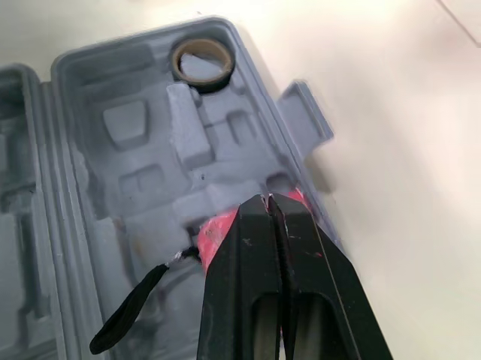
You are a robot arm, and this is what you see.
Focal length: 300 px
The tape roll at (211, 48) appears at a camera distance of 0.200 metres.
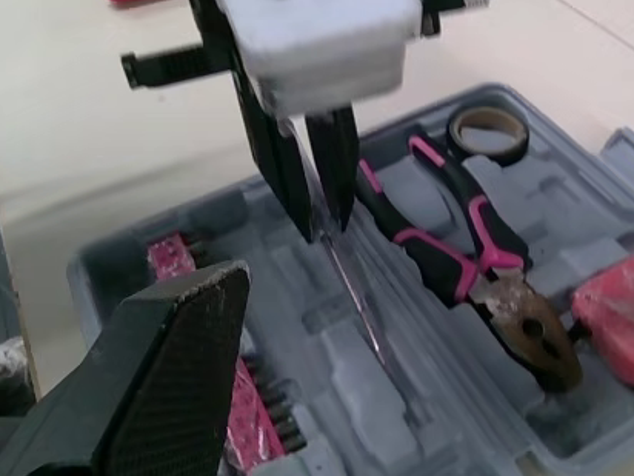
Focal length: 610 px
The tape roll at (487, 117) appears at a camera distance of 0.343 metres.
